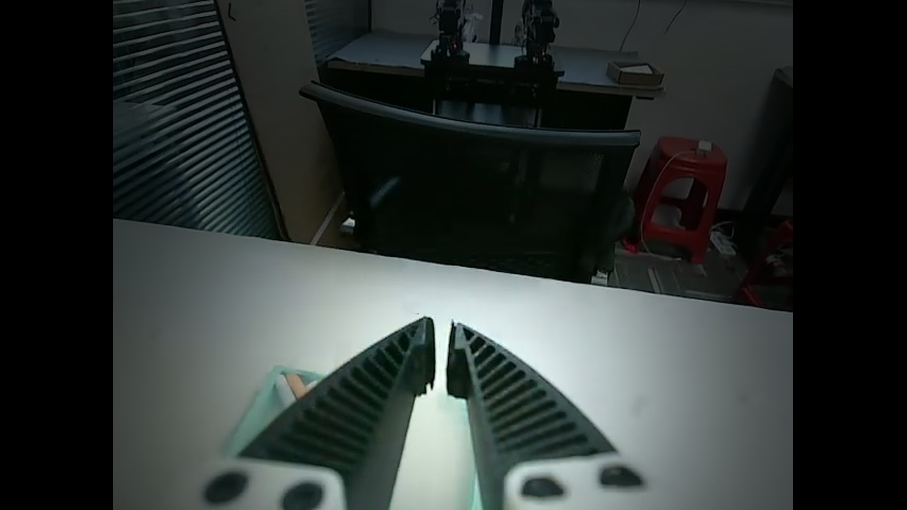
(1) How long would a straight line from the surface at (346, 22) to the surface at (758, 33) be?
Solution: 1.62 m.
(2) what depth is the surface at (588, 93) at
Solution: 1.76 m.
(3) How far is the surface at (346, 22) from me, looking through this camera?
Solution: 1.80 m.
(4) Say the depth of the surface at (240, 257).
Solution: 0.64 m.
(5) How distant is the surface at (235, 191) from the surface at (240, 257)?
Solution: 0.72 m.
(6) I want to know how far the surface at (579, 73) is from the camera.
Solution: 1.66 m.
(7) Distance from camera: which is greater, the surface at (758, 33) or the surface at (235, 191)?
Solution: The surface at (758, 33).
